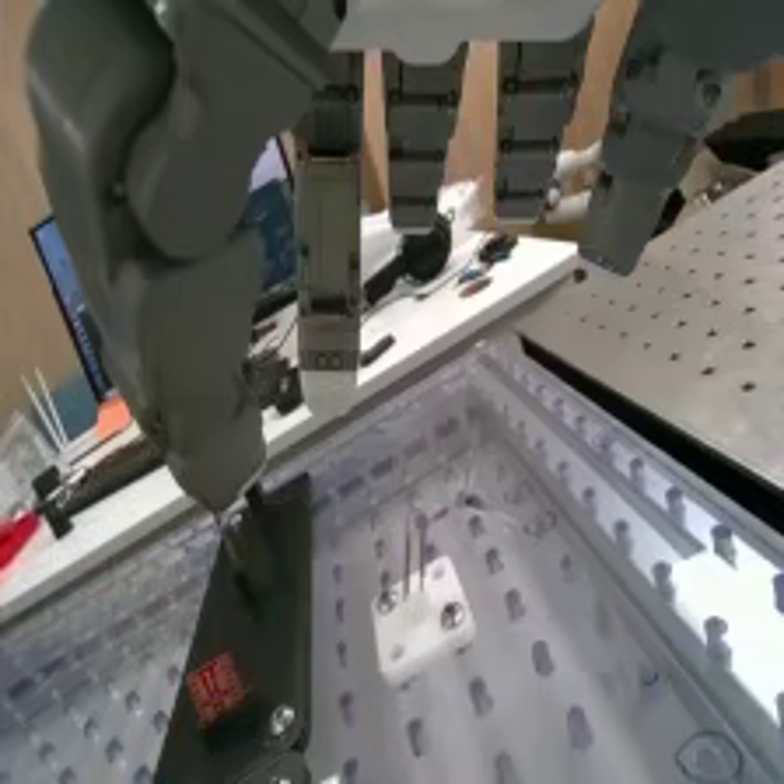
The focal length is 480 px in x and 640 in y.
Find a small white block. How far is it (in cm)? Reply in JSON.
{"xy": [411, 635], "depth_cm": 19.6}
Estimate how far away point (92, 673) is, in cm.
29.7
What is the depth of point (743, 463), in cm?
19.6
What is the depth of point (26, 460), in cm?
106.0
